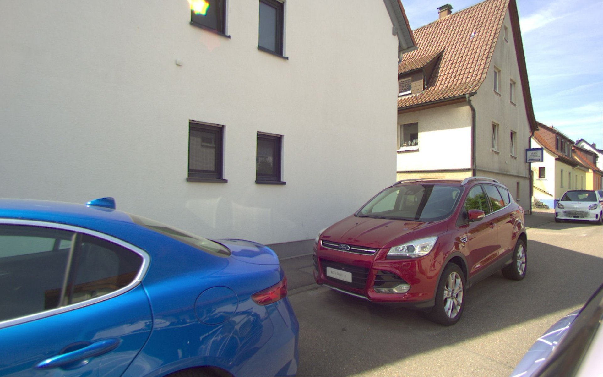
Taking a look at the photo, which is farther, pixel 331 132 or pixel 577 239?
pixel 577 239

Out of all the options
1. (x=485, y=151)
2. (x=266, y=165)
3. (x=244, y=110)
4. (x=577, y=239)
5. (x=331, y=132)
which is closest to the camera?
(x=244, y=110)

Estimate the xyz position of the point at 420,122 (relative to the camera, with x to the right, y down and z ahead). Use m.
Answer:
(5.71, -2.78, 14.51)

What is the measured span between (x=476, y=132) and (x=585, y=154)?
4018 cm

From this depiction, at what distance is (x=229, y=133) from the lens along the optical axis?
18.8ft

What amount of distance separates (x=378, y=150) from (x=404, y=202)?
3.24 metres

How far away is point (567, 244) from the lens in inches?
337

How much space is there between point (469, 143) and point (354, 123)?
7.48 m

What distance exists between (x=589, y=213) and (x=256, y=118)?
16382 millimetres

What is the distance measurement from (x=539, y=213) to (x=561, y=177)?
8.48 metres

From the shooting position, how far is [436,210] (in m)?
6.12

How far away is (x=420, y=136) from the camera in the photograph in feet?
47.6

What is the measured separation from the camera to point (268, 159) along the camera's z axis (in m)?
6.47

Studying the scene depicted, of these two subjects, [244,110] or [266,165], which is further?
[266,165]

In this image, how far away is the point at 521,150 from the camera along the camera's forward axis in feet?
56.4

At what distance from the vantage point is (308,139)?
6.97m

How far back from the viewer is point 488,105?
550 inches

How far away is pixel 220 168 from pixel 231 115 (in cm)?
96

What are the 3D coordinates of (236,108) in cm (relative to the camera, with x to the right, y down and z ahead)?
(-114, -136, 581)

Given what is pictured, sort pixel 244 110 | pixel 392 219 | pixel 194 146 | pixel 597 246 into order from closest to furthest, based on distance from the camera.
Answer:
1. pixel 392 219
2. pixel 194 146
3. pixel 244 110
4. pixel 597 246

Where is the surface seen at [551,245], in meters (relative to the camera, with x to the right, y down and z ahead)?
(6.88, 1.56, 8.42)

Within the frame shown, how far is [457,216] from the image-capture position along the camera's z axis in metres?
3.86

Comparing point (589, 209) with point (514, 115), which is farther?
point (514, 115)
